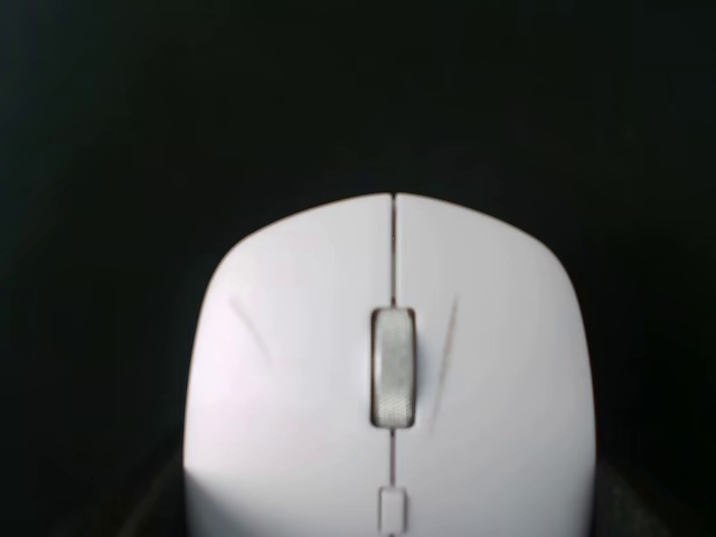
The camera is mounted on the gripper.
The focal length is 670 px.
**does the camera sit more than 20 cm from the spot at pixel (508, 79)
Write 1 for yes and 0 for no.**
0

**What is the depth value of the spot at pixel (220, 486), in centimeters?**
10.0 cm

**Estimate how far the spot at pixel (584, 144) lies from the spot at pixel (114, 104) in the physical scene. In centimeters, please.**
10.5 cm

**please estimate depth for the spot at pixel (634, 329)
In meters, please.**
0.149 m

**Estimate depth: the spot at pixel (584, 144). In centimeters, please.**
14.3 cm

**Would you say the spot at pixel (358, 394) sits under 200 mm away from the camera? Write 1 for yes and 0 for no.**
1

